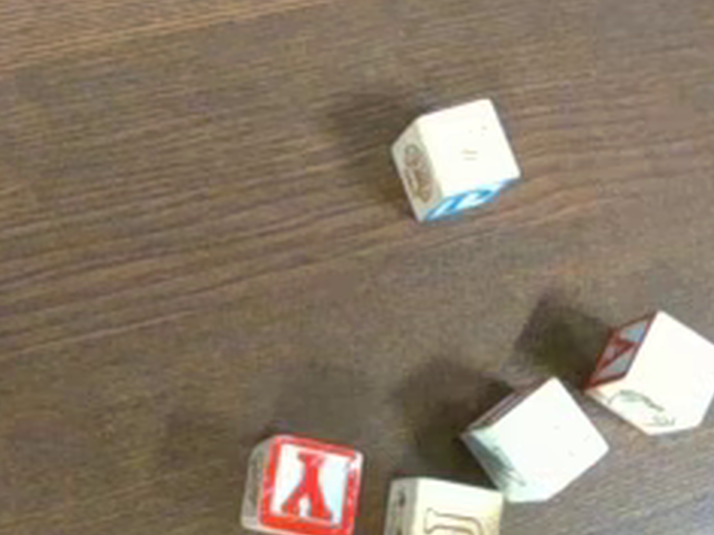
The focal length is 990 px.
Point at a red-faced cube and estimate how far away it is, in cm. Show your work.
Location: (307, 473)
Edges: (250, 480), (357, 498)
Apparent size = √((357 - 250)² + (498 - 480)²) = 109 px
True size ≈ 3.5 cm
Depth = focal length · true size / apparent size = 990 · 3.5 / 109 = 31.8 cm
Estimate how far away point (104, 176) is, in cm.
35.7
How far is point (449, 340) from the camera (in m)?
0.363
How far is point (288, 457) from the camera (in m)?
0.313
